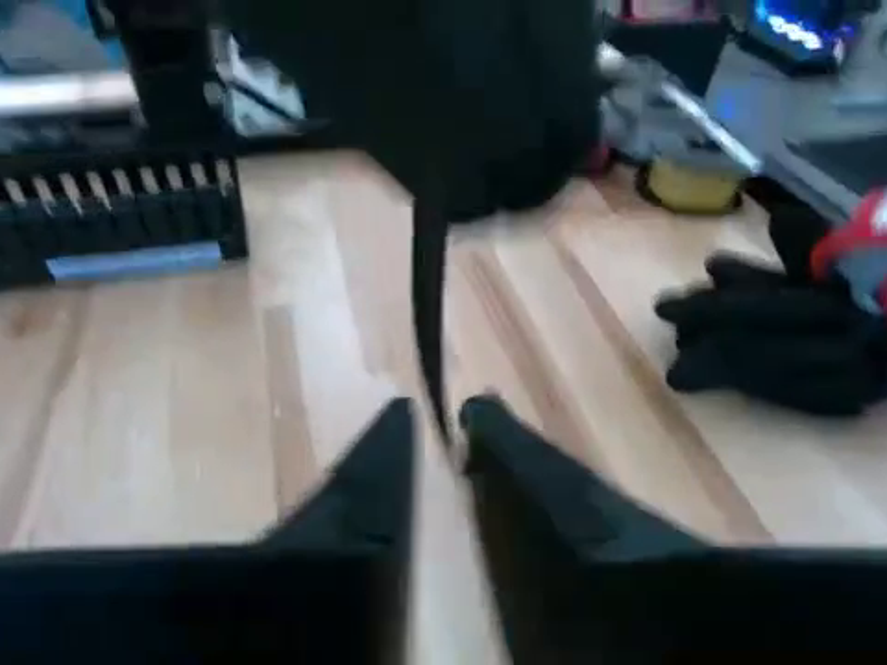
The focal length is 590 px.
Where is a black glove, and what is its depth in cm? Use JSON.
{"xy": [778, 340], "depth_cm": 23.9}
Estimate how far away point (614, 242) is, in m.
0.36
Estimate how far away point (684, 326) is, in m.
0.26
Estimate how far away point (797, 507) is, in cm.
22.5
